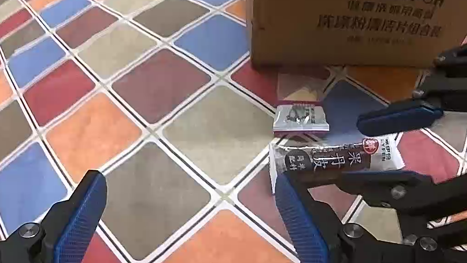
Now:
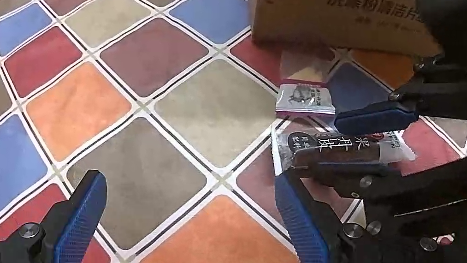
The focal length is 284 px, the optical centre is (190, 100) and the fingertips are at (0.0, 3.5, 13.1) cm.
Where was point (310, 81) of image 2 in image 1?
[305, 101]
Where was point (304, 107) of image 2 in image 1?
[299, 126]
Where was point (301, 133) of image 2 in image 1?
[298, 150]
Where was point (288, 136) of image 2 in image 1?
[285, 155]
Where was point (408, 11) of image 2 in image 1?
[397, 25]
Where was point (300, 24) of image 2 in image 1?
[294, 47]
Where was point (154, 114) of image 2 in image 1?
[163, 139]
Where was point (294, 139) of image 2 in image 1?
[290, 159]
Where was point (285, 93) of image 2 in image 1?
[281, 113]
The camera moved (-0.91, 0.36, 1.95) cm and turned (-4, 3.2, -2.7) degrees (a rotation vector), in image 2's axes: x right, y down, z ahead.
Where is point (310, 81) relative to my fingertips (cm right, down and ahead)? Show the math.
In image 1: (305, 101)
Lens distortion: small
Without the rotation = (305, 101) rotated by (4, -3.2, 2.7) degrees = (287, 86)
Disparity in x = 287 - 310 = -23 px
Pixels from centre = 287 - 190 = 97 px
Depth = (focal length · move right - pixels from centre · move ahead) / disparity = (284 · (-0.91) - 97 · 1.95) / (-23) = (-258.44 - 189.15) / (-23) = -447.59 / (-23) = 19.5 cm
Right of the camera ≈ 8.7 cm
Down from the camera ≈ -1.4 cm
Offset = (right, down, depth) - fingertips = (8.7, -1.4, 19.5) - (0.0, 3.5, 13.1) = (8.7, -4.9, 6.4) cm
Between the fingers? no
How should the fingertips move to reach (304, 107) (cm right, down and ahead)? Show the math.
In image 1: (299, 126)
Lens distortion: small
Without the rotation = (299, 126) rotated by (4, -3.2, 2.7) degrees = (280, 110)
Disparity in x = 280 - 304 = -24 px
Pixels from centre = 280 - 190 = 90 px
Depth = (focal length · move right - pixels from centre · move ahead) / disparity = (284 · (-0.91) - 90 · 1.95) / (-24) = (-258.44 - 175.5) / (-24) = -433.94 / (-24) = 18.1 cm
Right of the camera ≈ 7.7 cm
Down from the camera ≈ 0.5 cm
Offset = (right, down, depth) - fingertips = (7.7, 0.5, 18.1) - (0.0, 3.5, 13.1) = (7.7, -3.0, 5.0) cm
Between the fingers? no
